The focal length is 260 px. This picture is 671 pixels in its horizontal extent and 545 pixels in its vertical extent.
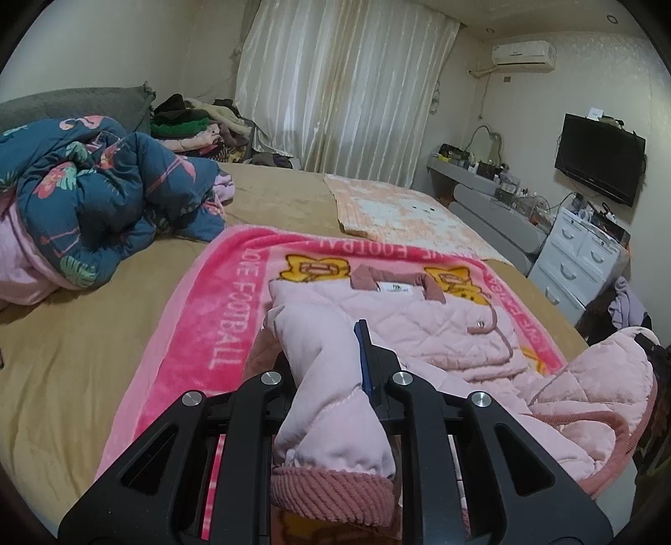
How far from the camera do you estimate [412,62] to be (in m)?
2.060

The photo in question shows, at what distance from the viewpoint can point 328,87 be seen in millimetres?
2156

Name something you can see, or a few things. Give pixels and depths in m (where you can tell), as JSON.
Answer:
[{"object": "pale pink quilted coat", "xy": [419, 323], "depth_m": 0.426}, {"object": "blue flowered quilt", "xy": [97, 210]}, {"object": "bright pink blanket", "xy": [210, 334], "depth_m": 0.417}, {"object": "peach blanket", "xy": [397, 214], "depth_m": 1.193}]

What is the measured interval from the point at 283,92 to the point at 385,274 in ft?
7.976

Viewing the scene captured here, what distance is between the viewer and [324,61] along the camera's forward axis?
199.1 cm

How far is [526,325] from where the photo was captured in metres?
0.579

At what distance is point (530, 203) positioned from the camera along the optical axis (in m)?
1.634

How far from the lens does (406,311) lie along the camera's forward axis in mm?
443

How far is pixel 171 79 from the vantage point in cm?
167.9

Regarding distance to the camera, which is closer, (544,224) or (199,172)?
(199,172)

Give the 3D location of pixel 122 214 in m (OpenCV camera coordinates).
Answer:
(-0.555, -0.138, 0.495)

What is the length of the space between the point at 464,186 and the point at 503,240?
2.482ft

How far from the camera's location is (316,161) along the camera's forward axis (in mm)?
2550

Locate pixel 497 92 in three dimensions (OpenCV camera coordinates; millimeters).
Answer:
(1818, -1955, 1963)

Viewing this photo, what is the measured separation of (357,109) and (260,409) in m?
2.840

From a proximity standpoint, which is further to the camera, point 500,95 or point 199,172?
point 500,95

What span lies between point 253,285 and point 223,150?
1697mm

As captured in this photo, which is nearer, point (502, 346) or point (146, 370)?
point (146, 370)
